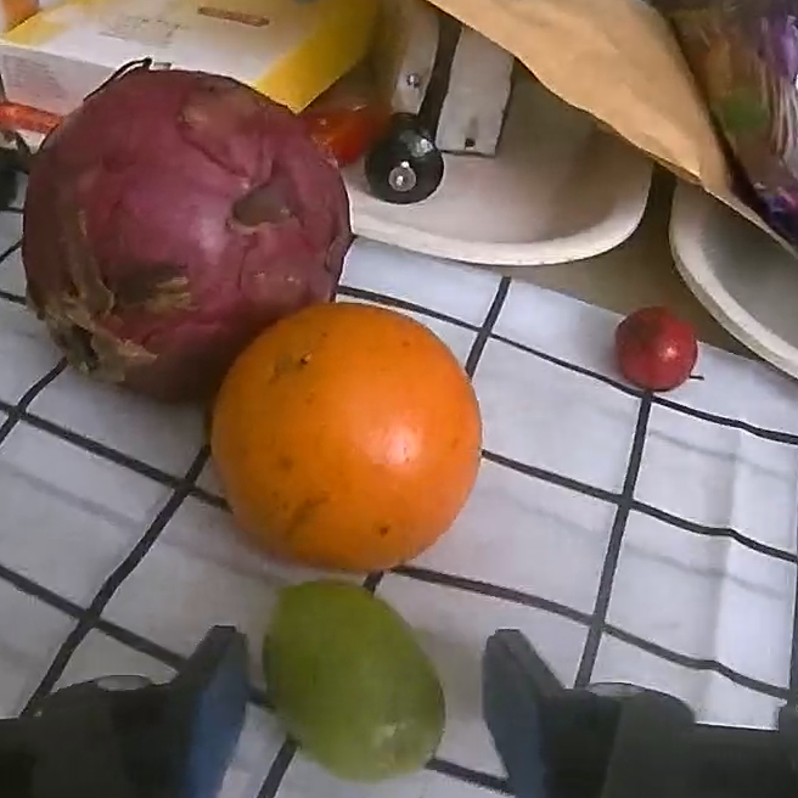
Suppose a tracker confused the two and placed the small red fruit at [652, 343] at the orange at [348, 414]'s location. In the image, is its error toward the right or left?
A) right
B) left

B)

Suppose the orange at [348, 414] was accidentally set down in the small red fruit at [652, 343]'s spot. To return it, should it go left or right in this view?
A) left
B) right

A)

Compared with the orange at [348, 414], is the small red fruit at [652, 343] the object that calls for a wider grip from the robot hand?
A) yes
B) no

B)

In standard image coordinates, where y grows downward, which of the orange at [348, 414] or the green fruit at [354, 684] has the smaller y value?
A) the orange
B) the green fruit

A)

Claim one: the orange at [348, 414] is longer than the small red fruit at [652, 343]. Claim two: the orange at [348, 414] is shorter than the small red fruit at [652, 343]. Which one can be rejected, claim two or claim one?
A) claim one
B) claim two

B)

